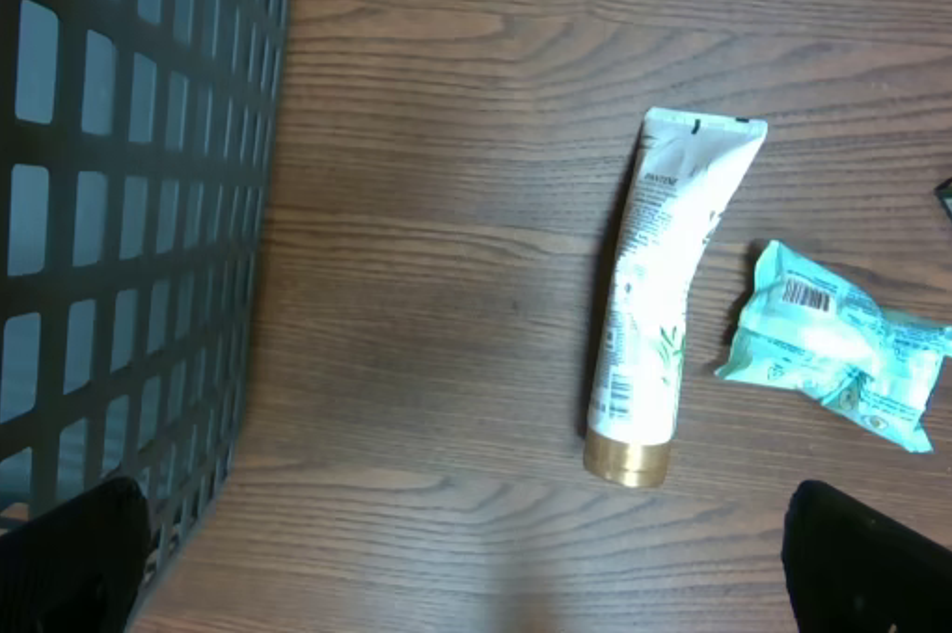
Q1. Keeping the grey basket seen at [64, 164] where it is, which way must the teal packet be moved to reach it, right or left?
A1. left

Q2. To be placed on the teal packet, does the white tube have to go down or up in the frame?
A2. down

Q3. Is the white tube to be moved right or left in the image to line up with the gripper, which stays still?
A3. left

Q4. The gripper should steer clear of the grey basket seen at [64, 164]. Does that mean moving down or up in the image?
A4. down

